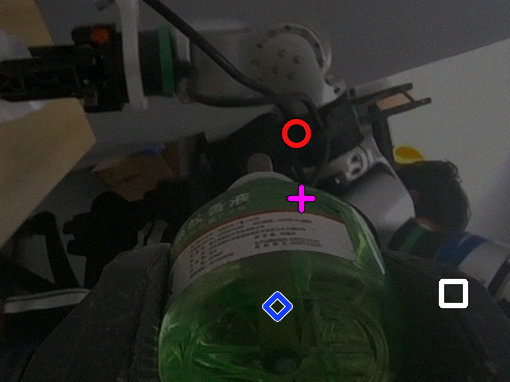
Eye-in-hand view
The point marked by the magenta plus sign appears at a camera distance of 0.097 m.
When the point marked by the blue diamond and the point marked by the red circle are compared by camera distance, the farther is the point marked by the red circle.
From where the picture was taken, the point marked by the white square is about 0.076 m away.
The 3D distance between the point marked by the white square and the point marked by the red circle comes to 0.304 m.
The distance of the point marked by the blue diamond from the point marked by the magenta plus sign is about 0.023 m.
